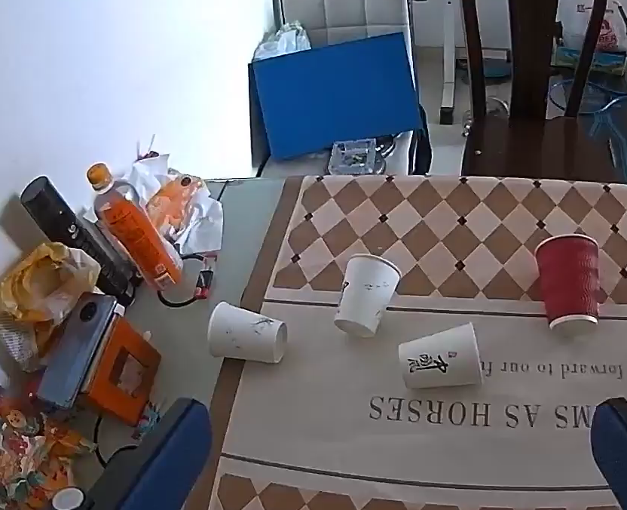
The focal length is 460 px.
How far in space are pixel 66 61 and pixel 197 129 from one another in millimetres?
426

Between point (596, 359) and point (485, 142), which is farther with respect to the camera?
point (485, 142)

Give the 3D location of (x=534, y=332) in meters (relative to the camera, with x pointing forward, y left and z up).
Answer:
(0.543, -0.283, -0.101)

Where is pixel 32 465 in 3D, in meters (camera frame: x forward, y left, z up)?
(0.490, 0.389, -0.268)

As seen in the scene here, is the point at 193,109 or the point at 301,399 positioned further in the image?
the point at 193,109

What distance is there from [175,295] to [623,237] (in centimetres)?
71.4

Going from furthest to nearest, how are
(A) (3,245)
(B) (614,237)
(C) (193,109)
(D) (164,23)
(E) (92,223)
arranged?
1. (C) (193,109)
2. (D) (164,23)
3. (E) (92,223)
4. (B) (614,237)
5. (A) (3,245)

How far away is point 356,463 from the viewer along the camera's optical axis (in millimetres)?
501

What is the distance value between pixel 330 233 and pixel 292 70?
2.318 ft

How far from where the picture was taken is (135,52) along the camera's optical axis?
773 mm

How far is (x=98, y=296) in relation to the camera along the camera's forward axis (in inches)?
22.88

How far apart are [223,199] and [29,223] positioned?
364 mm

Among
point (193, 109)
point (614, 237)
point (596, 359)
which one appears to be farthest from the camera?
point (193, 109)

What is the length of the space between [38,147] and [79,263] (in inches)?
7.54

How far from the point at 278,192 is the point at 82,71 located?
0.413m

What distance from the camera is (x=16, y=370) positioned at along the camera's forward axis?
569 mm

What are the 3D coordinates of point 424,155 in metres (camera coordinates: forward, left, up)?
(1.472, -0.360, 0.332)

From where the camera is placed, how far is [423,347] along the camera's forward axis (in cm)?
51.1

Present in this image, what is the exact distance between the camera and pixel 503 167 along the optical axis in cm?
120.4

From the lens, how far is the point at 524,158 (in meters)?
1.211

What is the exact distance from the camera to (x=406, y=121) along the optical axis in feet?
4.239

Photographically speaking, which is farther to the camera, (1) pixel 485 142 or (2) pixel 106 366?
(1) pixel 485 142

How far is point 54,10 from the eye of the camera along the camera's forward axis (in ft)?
1.847
